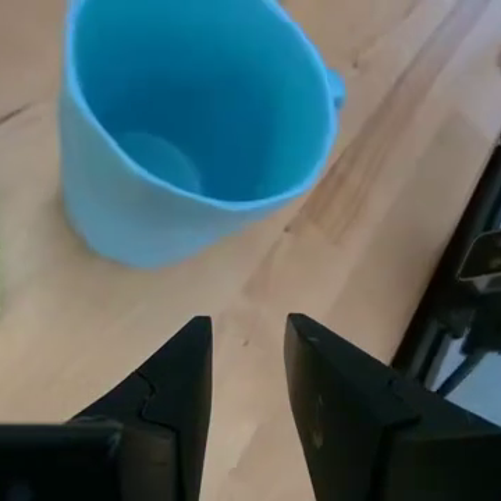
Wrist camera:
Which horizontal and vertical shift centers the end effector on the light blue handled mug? left by 0.3 inches; up by 2.1 inches
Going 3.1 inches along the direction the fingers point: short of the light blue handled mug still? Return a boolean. true
